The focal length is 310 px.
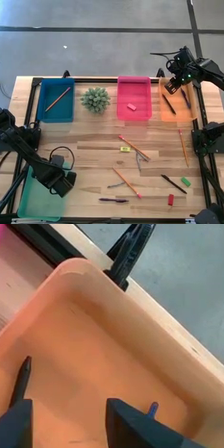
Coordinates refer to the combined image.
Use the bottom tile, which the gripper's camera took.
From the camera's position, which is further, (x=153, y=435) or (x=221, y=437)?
(x=221, y=437)

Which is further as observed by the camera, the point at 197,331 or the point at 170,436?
the point at 197,331

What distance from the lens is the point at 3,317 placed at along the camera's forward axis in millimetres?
264

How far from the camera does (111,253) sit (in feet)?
1.001

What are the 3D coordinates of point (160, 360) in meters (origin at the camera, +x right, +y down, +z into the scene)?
(0.040, 0.021, 0.285)

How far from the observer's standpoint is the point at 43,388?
26.8cm

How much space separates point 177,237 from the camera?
1.368 meters

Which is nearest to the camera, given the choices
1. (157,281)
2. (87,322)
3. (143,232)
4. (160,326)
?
(160,326)

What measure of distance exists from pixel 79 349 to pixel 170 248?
115.5 centimetres

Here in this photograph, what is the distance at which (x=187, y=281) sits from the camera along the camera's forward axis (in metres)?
1.358

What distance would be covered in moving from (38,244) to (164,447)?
0.766 ft

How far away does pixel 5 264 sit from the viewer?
0.270 metres

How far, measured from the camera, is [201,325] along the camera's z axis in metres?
1.351

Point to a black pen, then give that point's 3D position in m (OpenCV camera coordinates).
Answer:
[18, 382], at (-0.079, 0.039, 0.256)

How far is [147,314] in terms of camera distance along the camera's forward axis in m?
0.238

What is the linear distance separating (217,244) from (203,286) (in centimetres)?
19.1

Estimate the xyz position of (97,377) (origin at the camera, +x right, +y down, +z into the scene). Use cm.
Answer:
(-1.4, 3.7, 28.5)

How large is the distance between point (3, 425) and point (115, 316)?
19.9 cm
